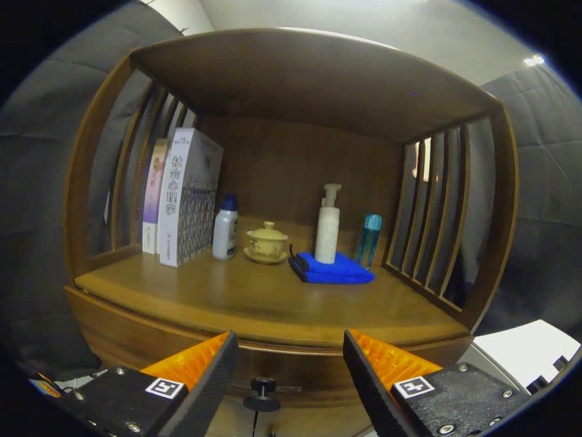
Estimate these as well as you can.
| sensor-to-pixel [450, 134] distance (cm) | 32.7 |
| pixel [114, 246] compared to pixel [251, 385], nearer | pixel [251, 385] |
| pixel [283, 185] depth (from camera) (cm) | 52.4 |
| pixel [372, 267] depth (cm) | 50.6 |
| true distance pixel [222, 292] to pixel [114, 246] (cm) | 20.4 |
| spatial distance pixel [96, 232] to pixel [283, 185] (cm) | 71.5 |
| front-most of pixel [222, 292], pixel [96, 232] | pixel [222, 292] |
